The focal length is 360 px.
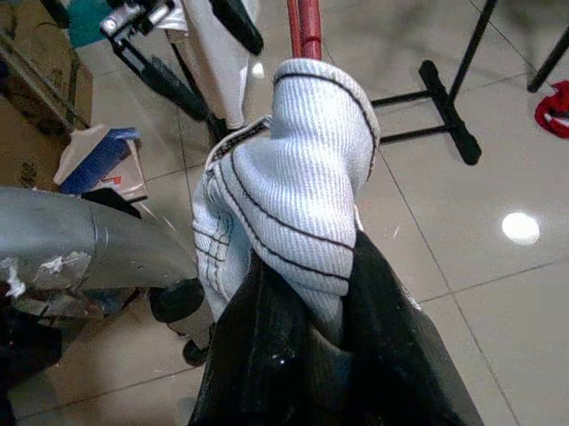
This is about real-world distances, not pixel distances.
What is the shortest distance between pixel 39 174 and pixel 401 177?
0.981 metres

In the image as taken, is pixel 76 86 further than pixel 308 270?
Yes

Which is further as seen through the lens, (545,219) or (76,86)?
(76,86)

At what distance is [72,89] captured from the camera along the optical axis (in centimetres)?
118.5

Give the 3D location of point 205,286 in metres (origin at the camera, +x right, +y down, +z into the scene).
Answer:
(-0.026, 0.026, 0.121)

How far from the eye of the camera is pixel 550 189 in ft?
2.995

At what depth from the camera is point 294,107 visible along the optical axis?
6.6 cm

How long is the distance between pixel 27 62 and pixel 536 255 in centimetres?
139.6

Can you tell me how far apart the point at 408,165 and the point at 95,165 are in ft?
3.003

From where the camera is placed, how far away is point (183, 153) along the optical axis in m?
1.149

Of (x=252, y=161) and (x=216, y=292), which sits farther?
(x=216, y=292)

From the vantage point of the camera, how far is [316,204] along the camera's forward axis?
6.2 cm

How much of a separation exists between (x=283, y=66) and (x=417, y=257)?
0.893 metres

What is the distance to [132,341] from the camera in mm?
888

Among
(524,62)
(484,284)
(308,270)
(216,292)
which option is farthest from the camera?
(524,62)

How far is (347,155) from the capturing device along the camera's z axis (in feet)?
0.220

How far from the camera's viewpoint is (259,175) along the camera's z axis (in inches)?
2.77

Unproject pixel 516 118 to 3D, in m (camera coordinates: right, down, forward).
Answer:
(0.668, -0.265, 1.028)

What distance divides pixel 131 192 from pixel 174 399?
591mm

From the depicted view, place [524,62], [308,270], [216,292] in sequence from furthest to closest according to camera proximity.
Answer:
[524,62], [216,292], [308,270]

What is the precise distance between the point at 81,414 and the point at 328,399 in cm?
101.6

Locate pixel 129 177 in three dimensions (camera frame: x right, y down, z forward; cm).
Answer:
(-47.6, -10.3, 110.5)

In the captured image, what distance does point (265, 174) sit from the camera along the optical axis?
0.226 ft
